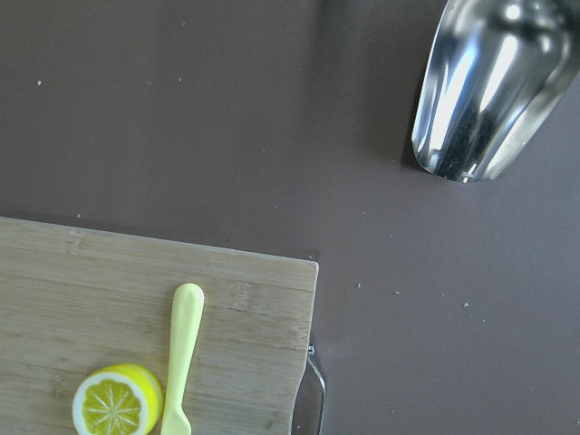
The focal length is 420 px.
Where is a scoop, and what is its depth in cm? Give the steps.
Position in the image: (504, 59)
Edges: (427, 69), (558, 100)
Apparent size = √((558 - 427)² + (100 - 69)²) = 135 px
Actual size ≈ 9.0 cm
Distance from the camera = focal length · actual size / apparent size = 420 · 9.0 / 135 = 28.0 cm
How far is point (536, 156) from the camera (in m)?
0.310
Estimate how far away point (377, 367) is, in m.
0.324
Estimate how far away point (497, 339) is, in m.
0.318
